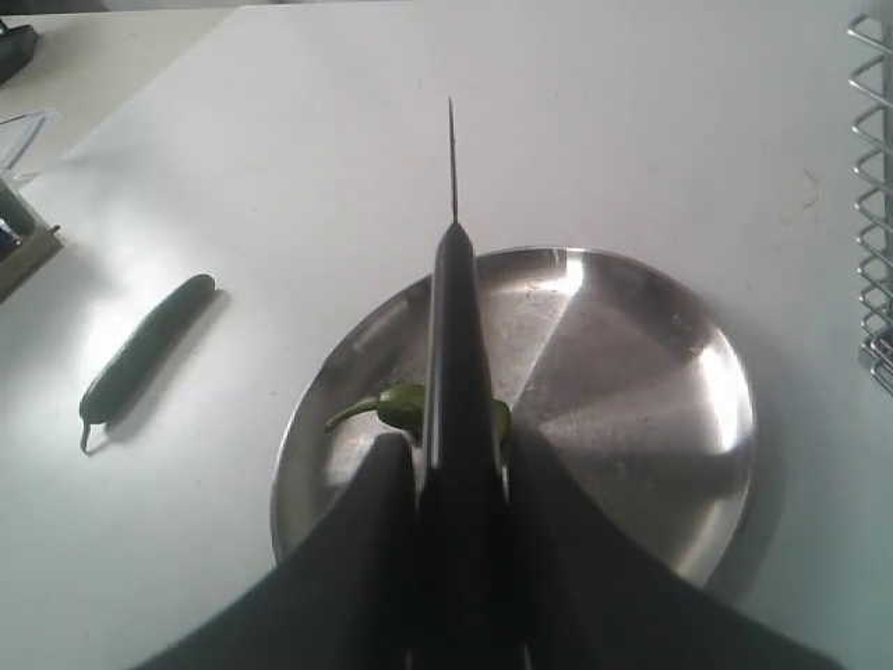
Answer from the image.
Input: Between the plate at [611, 362] and the image centre, which has the larger pixel x-coordinate, the object or the centre?
[A] the centre
[B] the object
Output: B
Input: If this photo were cut into a left photo and a right photo, which one, left or right, would the plate at [611, 362] mostly be missing from?
[A] right
[B] left
Output: B
